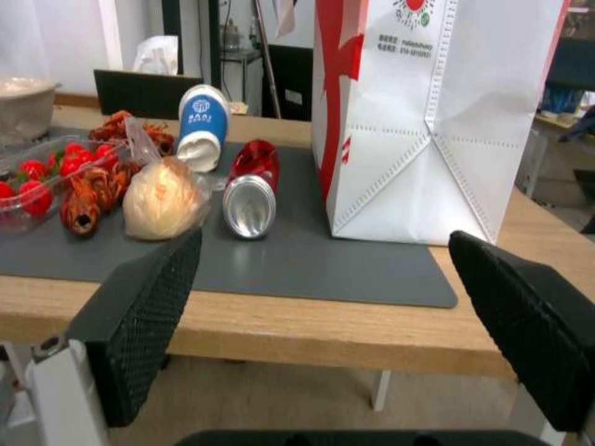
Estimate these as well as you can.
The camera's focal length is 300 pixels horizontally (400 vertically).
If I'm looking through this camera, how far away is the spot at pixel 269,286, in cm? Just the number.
27

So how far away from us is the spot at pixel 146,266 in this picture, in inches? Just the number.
4

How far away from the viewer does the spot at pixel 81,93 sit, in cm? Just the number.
79

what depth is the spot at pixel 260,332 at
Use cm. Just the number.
23

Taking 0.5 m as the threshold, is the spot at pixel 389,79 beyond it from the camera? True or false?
False.

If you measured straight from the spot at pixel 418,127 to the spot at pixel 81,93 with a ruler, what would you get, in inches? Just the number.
34

